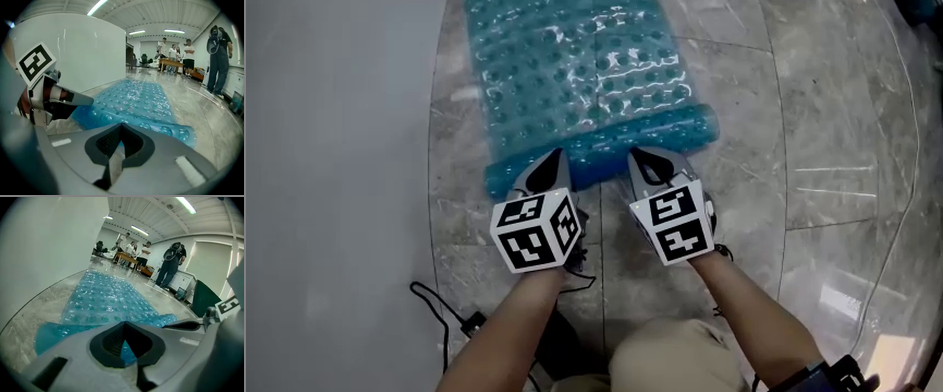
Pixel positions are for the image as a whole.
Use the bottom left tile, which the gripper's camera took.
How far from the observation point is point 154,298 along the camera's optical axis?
497mm

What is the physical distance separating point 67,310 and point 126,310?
19.6 cm

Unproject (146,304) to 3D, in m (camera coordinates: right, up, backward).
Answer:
(0.146, -0.059, -0.351)

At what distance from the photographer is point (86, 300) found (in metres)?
0.200

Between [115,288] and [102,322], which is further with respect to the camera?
[115,288]

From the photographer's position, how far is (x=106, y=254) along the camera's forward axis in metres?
4.242

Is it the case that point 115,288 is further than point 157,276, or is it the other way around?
point 157,276

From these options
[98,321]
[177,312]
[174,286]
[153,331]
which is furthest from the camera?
[174,286]

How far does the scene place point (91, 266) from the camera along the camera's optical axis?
65.9 cm

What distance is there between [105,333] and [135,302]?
10.58 inches

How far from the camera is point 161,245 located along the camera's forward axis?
2982mm

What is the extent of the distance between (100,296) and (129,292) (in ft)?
0.668

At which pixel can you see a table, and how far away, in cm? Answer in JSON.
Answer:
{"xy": [127, 257], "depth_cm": 195.1}

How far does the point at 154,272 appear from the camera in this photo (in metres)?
2.893

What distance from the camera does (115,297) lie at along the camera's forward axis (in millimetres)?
287

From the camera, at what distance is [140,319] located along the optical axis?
225mm

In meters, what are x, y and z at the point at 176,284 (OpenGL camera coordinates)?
(1.665, 0.288, -1.514)

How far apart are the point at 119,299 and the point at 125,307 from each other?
1.98 inches
